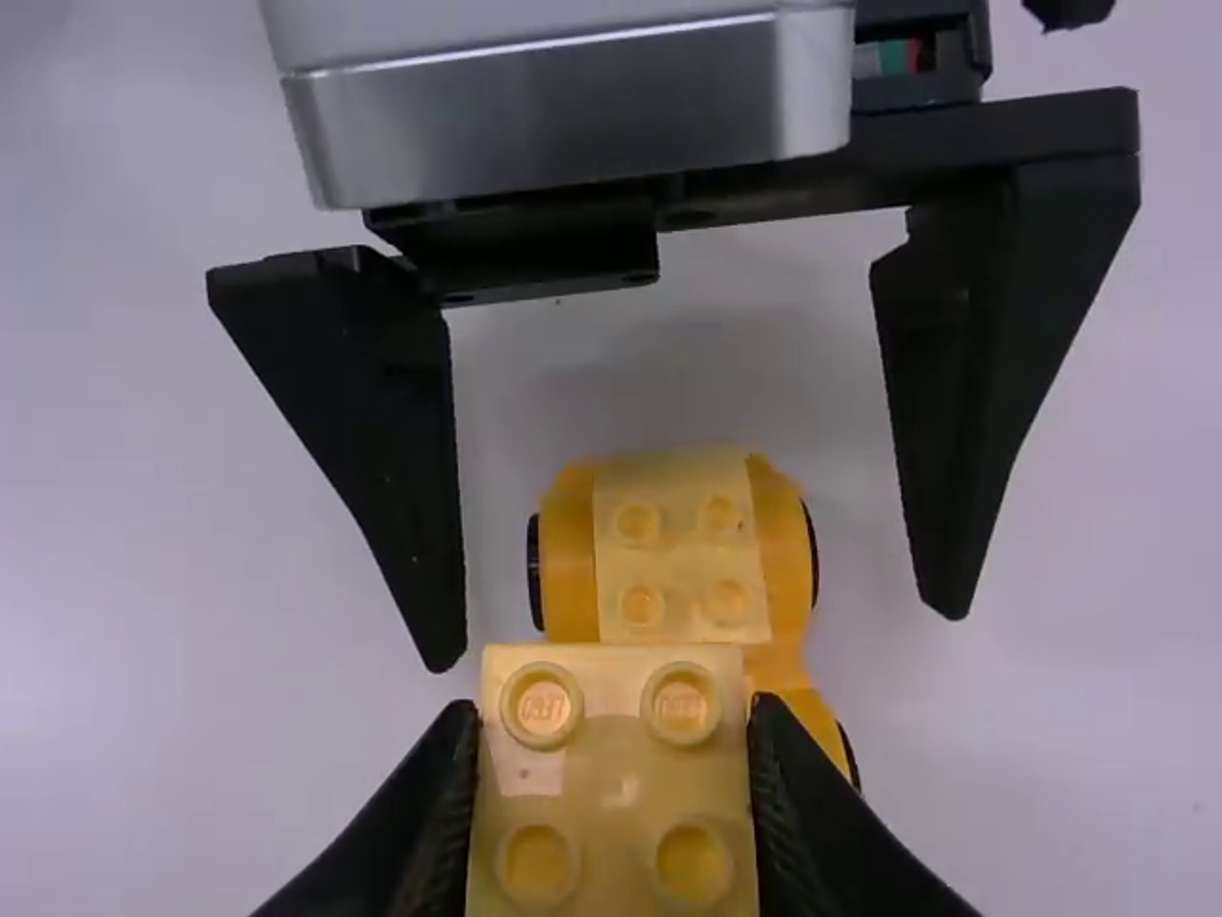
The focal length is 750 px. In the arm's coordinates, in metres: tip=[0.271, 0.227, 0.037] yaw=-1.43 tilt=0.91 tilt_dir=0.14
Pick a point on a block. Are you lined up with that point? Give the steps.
Block: at (613, 801)
Where the gripper would land if it went straight down: (618, 741)
Offset right in the image: about -0.001 m
Offset up in the image: about -0.007 m
Image right, in the arm's axes = (cos(yaw), sin(yaw)) = (cos(-1.43), sin(-1.43)) = (0.140, -0.990)
Image up, in the arm's axes = (-sin(yaw), cos(yaw)) = (0.990, 0.140)
Move = offset right * image right + offset up * image up = -0.001 * (0.140, -0.990) + (-0.007) * (0.990, 0.140) = (-0.007, 0.000) m
New position = tip + move = (0.271, 0.227) + (-0.007, 0.000) = (0.264, 0.227) m
Length of the move = sqrt((-0.007)^2 + 0.000^2) = 0.007 m
Lined up (within 0.02 m)? 0.007 < 0.02, so yes
